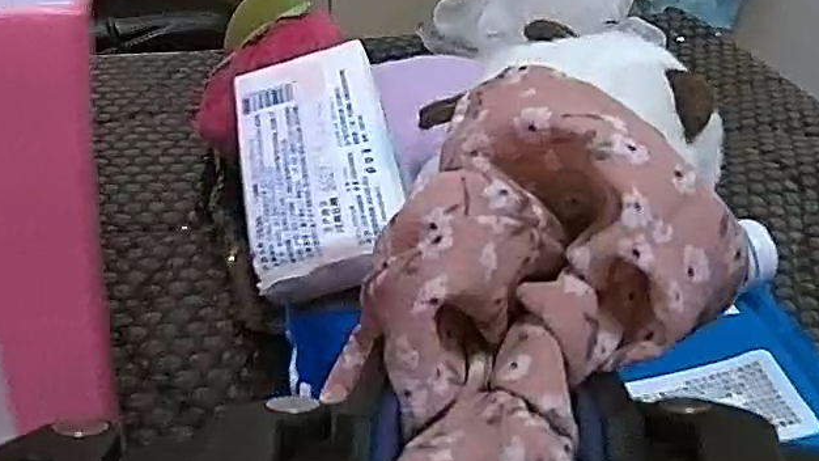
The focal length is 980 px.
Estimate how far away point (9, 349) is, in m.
0.149
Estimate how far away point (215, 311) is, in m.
0.259
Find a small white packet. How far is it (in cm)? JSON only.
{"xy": [317, 148], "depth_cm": 26.5}
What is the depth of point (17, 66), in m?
0.132
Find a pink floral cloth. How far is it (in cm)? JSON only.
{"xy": [556, 249], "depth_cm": 13.7}
